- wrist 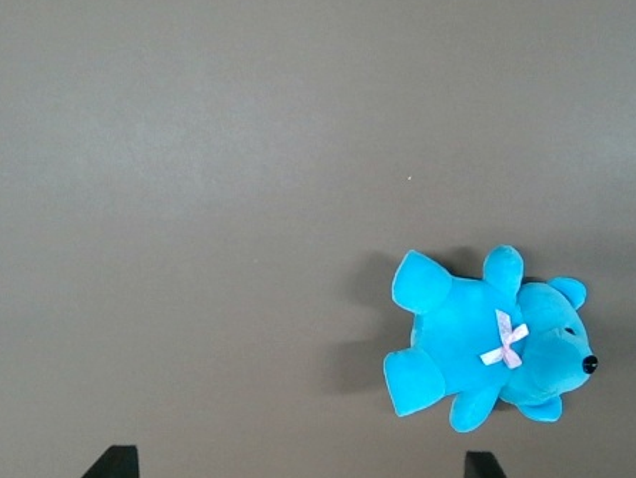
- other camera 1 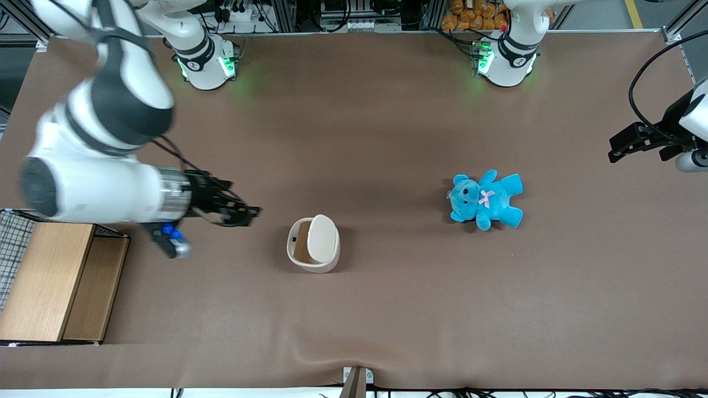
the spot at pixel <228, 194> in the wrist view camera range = 0.548 m
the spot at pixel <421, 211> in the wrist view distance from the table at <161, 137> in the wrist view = 0.261 m
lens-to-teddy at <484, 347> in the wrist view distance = 0.498 m
